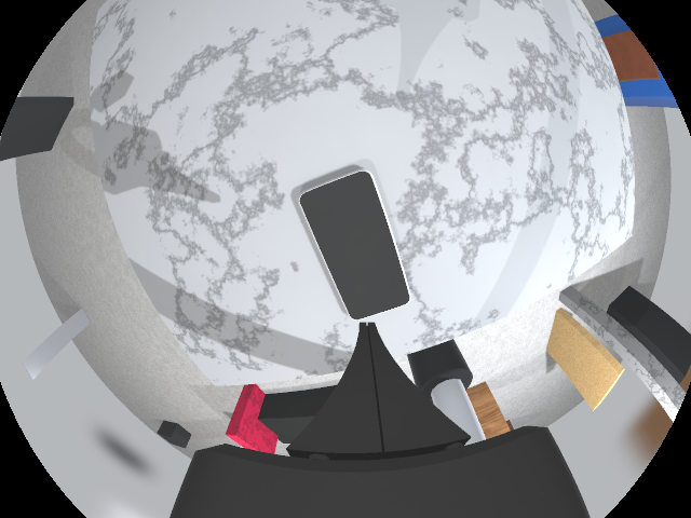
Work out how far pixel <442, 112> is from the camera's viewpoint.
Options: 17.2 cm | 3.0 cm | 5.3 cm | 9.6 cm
17.2 cm

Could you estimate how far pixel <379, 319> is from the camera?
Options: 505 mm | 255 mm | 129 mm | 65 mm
255 mm

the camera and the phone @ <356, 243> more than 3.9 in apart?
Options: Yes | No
Yes

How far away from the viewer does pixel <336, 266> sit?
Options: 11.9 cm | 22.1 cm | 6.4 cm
22.1 cm

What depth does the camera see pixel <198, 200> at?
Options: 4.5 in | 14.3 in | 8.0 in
8.0 in

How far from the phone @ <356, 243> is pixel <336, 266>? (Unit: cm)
3.0 cm.

